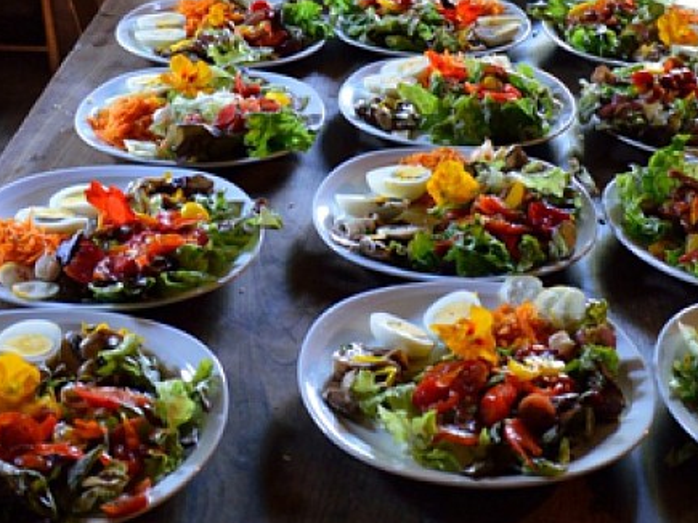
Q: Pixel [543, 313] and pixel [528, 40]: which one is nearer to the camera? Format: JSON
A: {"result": "pixel [543, 313]"}
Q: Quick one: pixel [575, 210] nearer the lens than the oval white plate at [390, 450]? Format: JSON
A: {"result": false}
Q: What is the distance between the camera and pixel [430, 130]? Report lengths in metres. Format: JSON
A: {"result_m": 2.0}
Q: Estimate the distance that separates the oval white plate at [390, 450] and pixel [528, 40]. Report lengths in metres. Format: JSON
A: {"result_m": 0.9}
